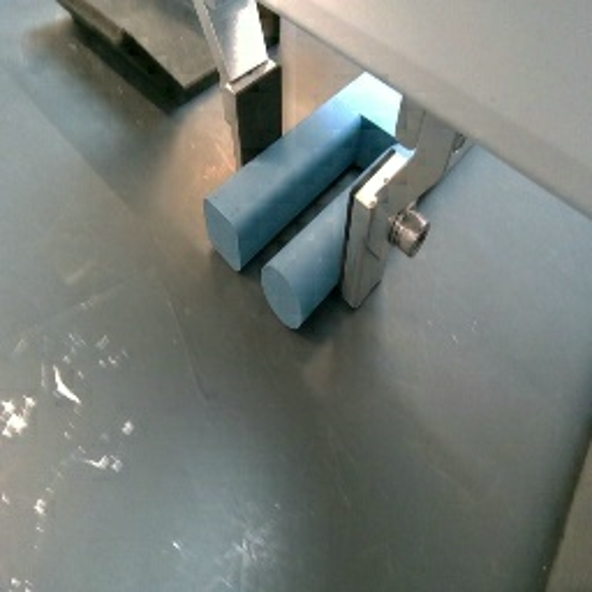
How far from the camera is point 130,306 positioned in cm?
13.4

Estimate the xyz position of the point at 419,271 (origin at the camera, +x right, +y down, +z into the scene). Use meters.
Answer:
(0.053, -0.007, 0.145)

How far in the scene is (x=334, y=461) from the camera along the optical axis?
0.109 metres

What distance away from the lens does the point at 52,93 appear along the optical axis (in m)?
0.198

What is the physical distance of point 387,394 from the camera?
0.120m

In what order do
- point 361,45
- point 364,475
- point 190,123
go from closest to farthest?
point 361,45 → point 364,475 → point 190,123

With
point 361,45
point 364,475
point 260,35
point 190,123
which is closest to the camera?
point 361,45

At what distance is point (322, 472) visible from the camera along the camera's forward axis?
4.24 inches

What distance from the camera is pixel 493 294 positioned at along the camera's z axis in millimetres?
140

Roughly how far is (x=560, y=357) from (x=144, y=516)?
14.4 cm

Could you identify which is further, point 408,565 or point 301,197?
point 301,197

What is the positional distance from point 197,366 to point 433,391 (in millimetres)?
80

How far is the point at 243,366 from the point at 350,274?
0.145ft

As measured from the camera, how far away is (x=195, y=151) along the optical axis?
17.7 centimetres

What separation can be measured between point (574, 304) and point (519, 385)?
0.138 feet

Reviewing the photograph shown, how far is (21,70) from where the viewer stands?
0.208 m

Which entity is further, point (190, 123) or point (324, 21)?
point (190, 123)

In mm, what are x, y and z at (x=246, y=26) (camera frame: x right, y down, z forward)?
(-16, -74, 131)

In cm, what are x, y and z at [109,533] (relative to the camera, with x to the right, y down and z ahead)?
(-4.9, 4.9, 9.9)

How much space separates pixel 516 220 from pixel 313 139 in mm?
95

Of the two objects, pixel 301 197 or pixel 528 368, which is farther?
pixel 301 197

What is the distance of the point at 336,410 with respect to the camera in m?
0.117

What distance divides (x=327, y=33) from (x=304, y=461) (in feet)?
0.286
